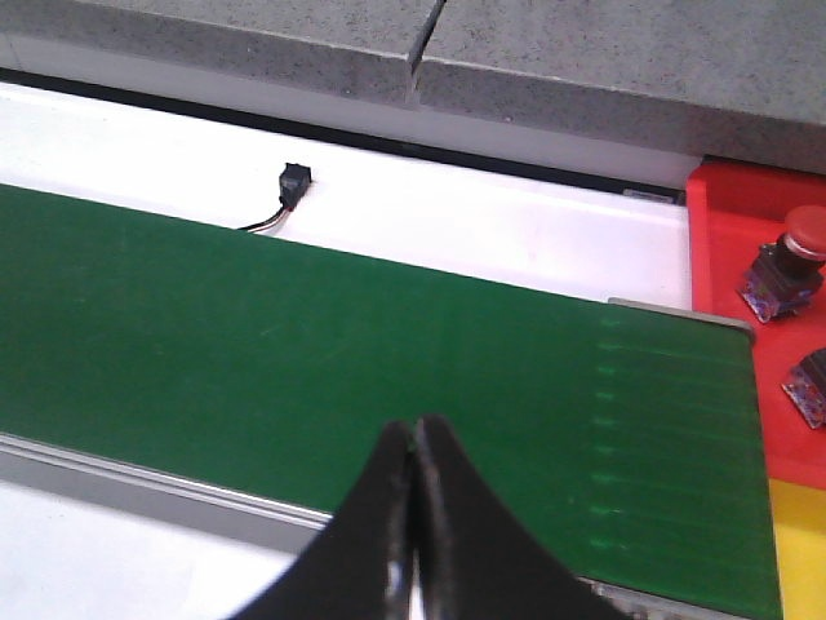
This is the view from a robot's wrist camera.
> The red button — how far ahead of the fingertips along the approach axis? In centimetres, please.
27.9
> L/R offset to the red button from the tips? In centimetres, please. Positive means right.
23.2
